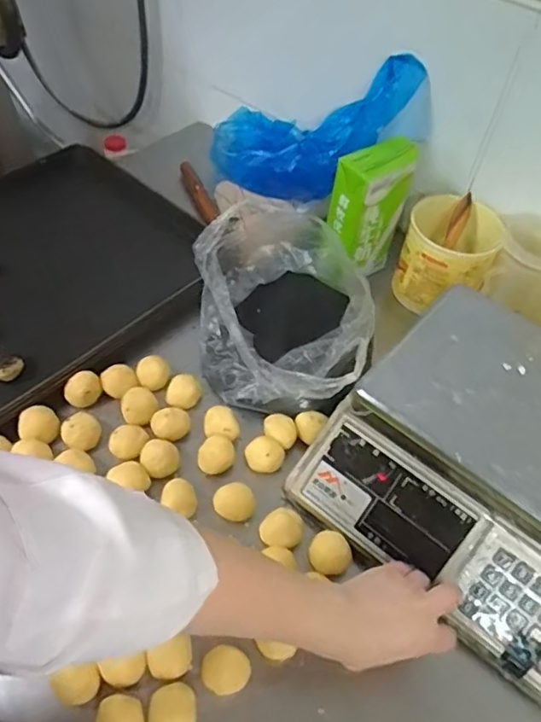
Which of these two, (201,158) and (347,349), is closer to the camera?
(347,349)

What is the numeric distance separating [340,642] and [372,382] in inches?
10.25

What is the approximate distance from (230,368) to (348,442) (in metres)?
0.19

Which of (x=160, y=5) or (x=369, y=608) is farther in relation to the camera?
(x=160, y=5)

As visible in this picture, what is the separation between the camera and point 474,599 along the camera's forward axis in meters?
0.54

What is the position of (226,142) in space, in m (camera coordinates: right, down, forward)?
(-0.075, -0.370, 0.956)

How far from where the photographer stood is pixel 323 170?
0.83m

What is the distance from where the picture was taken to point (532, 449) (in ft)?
1.84

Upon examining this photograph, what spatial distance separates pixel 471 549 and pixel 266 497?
9.03 inches

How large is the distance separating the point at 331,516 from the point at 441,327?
0.811 feet

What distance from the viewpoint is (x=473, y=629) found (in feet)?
1.78

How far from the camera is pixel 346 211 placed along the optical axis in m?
0.76

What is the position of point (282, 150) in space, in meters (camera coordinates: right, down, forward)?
(0.019, -0.348, 0.933)

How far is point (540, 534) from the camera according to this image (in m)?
0.52

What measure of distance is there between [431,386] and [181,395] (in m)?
0.30

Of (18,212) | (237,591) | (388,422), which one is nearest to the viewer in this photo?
(237,591)

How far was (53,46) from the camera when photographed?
1325 mm

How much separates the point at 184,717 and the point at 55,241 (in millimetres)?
639

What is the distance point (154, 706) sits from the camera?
0.49m

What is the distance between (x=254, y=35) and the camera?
1.06m

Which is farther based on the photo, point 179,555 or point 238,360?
point 238,360

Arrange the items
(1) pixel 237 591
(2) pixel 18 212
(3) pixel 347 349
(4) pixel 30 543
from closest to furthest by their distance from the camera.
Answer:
1. (4) pixel 30 543
2. (1) pixel 237 591
3. (3) pixel 347 349
4. (2) pixel 18 212

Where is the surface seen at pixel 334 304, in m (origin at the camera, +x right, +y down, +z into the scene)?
(0.084, -0.075, 0.745)
